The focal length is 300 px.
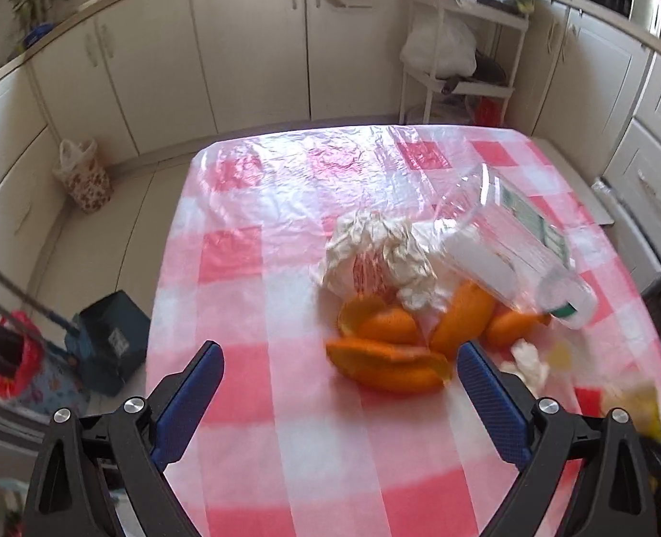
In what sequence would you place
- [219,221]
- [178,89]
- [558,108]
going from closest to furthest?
[219,221] < [558,108] < [178,89]

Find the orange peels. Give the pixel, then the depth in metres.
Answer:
(389, 367), 0.171 metres

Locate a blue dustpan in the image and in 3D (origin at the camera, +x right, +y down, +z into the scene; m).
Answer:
(107, 338), at (-0.601, 0.192, 0.610)

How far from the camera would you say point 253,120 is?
100.0 centimetres

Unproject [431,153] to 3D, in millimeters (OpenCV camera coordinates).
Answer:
(123, -142, 330)

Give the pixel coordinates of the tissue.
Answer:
[531, 362]

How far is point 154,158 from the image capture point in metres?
1.024

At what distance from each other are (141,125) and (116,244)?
0.480 m

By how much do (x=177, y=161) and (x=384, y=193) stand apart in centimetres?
109.5

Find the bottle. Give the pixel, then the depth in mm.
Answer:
(509, 257), 167 mm

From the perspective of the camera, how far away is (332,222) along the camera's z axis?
265 millimetres

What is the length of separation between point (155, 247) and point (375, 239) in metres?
0.839

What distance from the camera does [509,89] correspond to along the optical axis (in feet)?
2.446

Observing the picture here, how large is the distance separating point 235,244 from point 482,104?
1.067 m

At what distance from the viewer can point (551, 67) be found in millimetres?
569

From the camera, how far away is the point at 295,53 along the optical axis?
2.644ft

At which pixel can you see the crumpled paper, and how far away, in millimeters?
[380,252], 197 millimeters

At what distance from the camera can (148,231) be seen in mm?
845

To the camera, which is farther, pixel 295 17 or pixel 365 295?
pixel 295 17

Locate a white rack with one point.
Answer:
(499, 91)

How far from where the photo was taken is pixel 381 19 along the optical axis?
2.329ft

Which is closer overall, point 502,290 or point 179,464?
point 179,464

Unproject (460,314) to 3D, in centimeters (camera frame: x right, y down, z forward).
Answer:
(8.9, 3.2, 18.8)
